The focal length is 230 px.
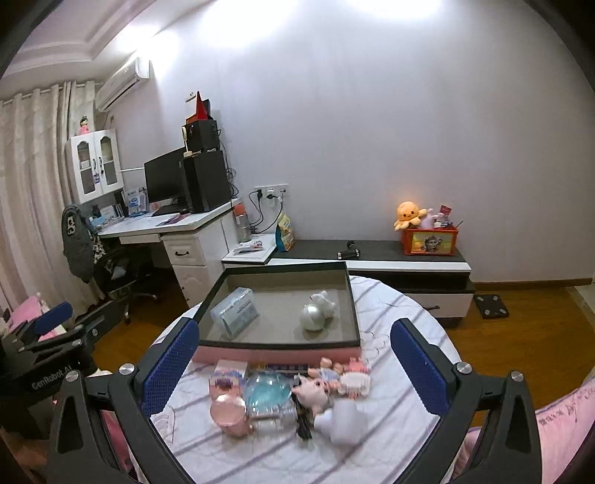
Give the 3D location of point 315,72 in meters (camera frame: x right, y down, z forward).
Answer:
(0.133, -1.112, 1.067)

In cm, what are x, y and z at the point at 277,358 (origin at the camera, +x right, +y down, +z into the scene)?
(-2.3, 15.0, 31.1)

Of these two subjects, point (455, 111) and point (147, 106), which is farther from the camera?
point (147, 106)

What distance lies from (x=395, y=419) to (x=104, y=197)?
277.8 cm

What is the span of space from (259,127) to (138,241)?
111.9 centimetres

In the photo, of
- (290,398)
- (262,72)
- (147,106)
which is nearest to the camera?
(290,398)

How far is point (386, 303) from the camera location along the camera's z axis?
420 millimetres

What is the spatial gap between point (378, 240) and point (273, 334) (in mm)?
1209

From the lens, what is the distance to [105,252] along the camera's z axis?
137.7 centimetres

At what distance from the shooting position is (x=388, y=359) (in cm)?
30.5

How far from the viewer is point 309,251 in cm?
139.8

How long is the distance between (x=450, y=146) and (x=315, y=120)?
85.2 centimetres

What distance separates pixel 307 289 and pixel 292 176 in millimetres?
1082

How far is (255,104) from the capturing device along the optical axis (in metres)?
1.251

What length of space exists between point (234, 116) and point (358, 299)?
1.451 meters

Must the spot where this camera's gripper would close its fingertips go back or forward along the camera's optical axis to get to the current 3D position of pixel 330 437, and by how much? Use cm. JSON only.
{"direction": "forward", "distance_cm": 6.8}

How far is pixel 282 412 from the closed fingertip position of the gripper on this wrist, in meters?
0.190

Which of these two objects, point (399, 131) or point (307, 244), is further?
point (307, 244)

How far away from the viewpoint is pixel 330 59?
100.0 cm

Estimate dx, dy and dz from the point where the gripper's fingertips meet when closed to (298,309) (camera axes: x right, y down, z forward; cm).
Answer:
(0.8, 7.0, 31.8)

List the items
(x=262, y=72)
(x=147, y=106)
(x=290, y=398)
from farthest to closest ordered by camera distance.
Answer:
(x=147, y=106) → (x=262, y=72) → (x=290, y=398)

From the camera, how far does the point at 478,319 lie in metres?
1.099

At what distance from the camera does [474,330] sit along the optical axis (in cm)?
103.2

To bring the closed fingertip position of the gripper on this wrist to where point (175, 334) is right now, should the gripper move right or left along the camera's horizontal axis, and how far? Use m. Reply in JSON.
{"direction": "left", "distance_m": 0.053}

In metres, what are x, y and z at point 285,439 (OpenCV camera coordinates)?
(-0.010, 0.225, 0.215)

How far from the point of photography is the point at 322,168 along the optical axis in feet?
4.401

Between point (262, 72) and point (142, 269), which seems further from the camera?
point (142, 269)
